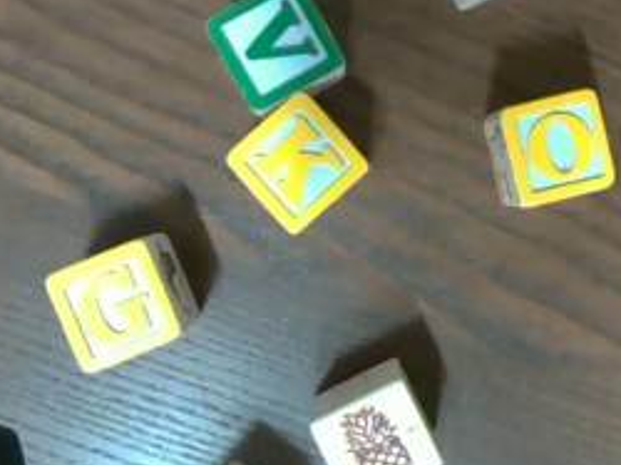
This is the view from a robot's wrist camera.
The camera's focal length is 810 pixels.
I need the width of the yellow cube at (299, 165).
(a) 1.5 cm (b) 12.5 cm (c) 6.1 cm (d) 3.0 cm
(d) 3.0 cm
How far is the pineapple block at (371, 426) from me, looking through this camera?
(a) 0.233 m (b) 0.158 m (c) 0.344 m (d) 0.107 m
(a) 0.233 m
